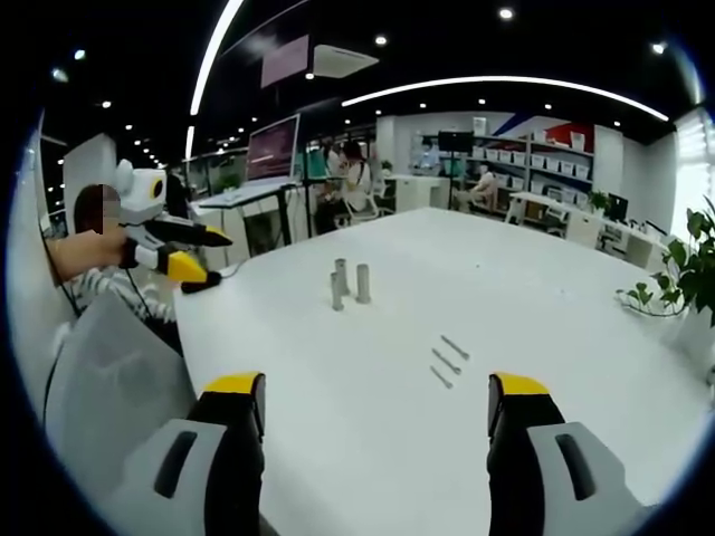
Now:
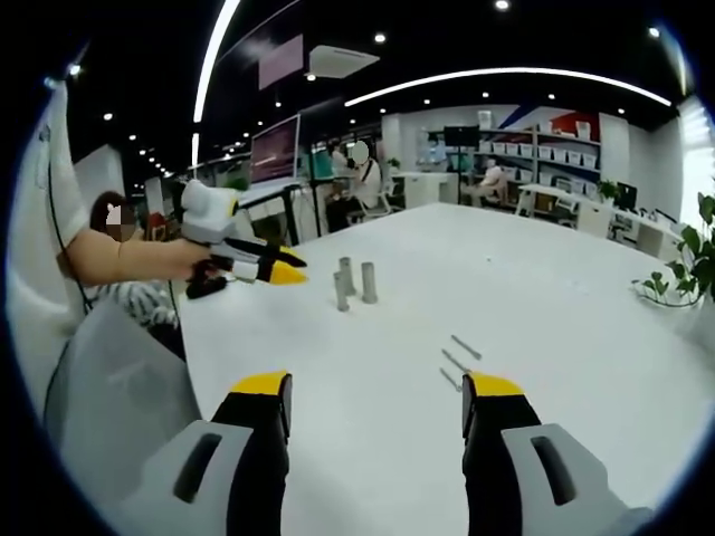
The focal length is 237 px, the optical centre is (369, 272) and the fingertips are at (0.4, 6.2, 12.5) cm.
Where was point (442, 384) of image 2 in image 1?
[433, 382]
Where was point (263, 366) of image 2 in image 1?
[252, 363]
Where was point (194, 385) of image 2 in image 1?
[192, 379]
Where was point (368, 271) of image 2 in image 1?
[362, 273]
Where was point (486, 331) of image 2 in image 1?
[474, 332]
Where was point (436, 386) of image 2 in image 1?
[428, 386]
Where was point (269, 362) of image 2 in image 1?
[265, 357]
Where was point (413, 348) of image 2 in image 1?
[405, 347]
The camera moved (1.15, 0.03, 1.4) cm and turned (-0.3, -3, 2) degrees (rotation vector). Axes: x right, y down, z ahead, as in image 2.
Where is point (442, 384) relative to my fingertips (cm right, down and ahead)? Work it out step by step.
Same point in image 1: (433, 382)
Lens distortion: too large to triangulate
Depth by eye ≈ 22.4 cm
Right of the camera ≈ 7.8 cm
Down from the camera ≈ 11.9 cm
Offset = (right, down, depth) - fingertips = (7.8, 11.9, 22.4) - (0.4, 6.2, 12.5) = (7.4, 5.7, 9.9) cm
Between the fingers? no
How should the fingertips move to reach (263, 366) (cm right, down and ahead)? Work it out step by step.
Same point in image 1: (252, 363)
Lens distortion: too large to triangulate
Depth by eye ≈ 26.1 cm
Right of the camera ≈ -13.4 cm
Down from the camera ≈ 12.0 cm
Offset = (right, down, depth) - fingertips = (-13.4, 12.0, 26.1) - (0.4, 6.2, 12.5) = (-13.8, 5.8, 13.6) cm
Between the fingers? no
